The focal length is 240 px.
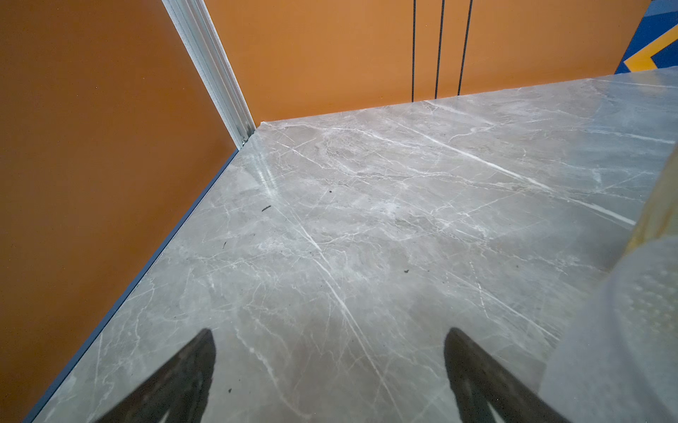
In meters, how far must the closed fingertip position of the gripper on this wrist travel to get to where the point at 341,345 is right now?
0.080

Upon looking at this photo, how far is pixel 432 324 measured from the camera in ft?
0.527

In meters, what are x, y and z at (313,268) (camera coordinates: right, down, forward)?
(-0.015, 0.051, 0.212)

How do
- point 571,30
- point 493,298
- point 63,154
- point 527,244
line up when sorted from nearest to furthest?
1. point 493,298
2. point 527,244
3. point 63,154
4. point 571,30

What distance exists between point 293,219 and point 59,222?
8.68 inches

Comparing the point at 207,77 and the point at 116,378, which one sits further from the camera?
the point at 207,77

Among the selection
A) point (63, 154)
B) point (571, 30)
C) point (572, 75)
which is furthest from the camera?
point (572, 75)

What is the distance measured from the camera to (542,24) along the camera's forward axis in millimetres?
326

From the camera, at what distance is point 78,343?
22.8cm

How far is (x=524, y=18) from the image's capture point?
12.81 inches

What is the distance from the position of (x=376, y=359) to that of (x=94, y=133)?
35.1 centimetres

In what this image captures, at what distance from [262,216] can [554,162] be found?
1.017 ft

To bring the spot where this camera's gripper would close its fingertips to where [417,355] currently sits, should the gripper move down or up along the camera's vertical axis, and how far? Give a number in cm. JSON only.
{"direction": "down", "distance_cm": 3.7}

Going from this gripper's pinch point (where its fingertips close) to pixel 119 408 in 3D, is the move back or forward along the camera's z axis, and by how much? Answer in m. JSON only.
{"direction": "back", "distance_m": 0.033}

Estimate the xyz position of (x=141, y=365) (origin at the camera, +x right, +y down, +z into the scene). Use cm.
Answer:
(-14.7, 11.5, 18.5)

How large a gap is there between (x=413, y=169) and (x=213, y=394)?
26.3 centimetres

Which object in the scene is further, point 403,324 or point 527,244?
point 527,244

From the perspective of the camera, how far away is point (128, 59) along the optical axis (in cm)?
30.1

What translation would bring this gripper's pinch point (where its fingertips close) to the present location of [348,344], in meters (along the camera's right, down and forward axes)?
(0.013, 0.037, 0.070)

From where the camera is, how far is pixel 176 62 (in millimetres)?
372

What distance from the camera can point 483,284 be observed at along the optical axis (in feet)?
0.562

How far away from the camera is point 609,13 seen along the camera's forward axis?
0.307 m

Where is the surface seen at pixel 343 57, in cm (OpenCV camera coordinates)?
(2.1, -23.5, 39.8)

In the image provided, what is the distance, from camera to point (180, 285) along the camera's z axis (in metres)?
0.232

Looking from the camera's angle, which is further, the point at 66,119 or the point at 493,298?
the point at 66,119

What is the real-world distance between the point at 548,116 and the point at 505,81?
0.393 ft

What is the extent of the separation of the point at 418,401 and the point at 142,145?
386mm
